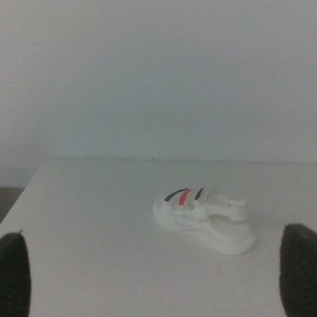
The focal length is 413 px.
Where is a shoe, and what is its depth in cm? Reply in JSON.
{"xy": [205, 220], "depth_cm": 47.4}
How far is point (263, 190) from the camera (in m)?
0.599
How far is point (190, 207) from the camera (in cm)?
47.9
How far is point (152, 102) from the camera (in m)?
0.646
